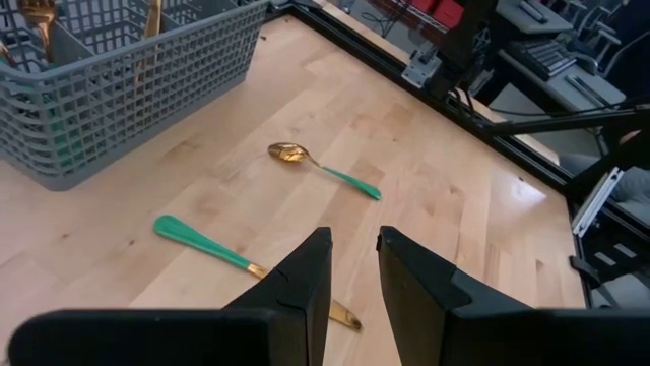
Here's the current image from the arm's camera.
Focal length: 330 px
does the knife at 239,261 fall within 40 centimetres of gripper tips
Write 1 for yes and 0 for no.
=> 1
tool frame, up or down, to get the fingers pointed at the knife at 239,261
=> down
